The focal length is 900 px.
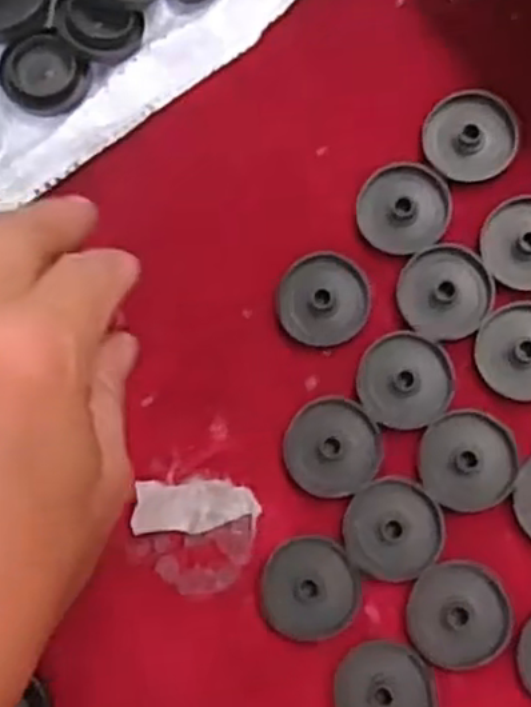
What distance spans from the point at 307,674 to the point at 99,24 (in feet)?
0.80

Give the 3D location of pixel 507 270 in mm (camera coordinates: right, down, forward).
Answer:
(84, -29, 303)

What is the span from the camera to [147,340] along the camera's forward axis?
33.2cm

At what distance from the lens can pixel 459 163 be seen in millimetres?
312

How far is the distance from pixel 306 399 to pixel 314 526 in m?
0.04

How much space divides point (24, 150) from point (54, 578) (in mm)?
176

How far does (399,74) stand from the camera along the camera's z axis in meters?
0.32

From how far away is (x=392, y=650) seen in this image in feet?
0.99

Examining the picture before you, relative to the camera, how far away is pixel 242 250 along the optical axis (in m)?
0.33

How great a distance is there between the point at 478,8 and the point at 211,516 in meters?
0.21

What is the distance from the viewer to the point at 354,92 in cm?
32.6

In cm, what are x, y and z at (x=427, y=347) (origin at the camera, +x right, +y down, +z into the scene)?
(5.6, -0.2, 30.6)

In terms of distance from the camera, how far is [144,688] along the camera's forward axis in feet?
1.02

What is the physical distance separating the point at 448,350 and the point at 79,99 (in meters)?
0.17

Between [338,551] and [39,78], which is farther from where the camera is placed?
[39,78]

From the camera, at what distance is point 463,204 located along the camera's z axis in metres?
0.31

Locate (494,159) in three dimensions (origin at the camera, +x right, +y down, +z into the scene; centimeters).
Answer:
(8.1, -6.9, 31.0)

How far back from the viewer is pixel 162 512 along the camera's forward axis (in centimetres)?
31.2

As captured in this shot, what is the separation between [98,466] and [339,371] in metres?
0.11
